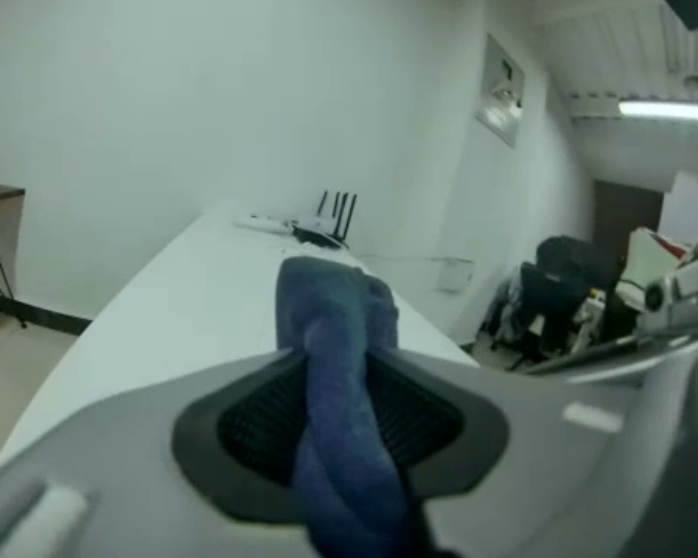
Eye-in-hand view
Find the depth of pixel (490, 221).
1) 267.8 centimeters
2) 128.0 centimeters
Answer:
2) 128.0 centimeters
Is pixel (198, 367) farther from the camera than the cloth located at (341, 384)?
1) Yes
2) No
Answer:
1) Yes
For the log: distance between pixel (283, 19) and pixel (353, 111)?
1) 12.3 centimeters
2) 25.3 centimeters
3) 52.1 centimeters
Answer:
3) 52.1 centimeters
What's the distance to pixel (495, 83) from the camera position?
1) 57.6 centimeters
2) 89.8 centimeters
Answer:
2) 89.8 centimeters
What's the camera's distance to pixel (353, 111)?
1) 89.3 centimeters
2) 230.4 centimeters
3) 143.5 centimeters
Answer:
1) 89.3 centimeters
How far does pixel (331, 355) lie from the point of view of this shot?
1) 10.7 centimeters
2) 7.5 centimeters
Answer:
1) 10.7 centimeters
